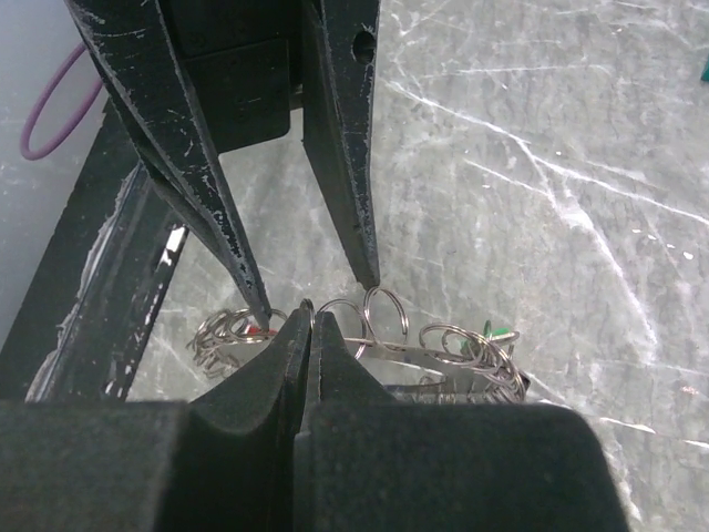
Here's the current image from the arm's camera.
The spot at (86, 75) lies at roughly 16.9 in from the camera.
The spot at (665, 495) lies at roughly 9.8 in from the camera.
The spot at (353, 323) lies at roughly 12.2 in from the camera.
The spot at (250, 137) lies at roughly 7.4 in from the camera.
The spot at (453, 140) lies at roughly 13.2 in from the camera.
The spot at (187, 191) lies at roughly 5.4 in from the camera.
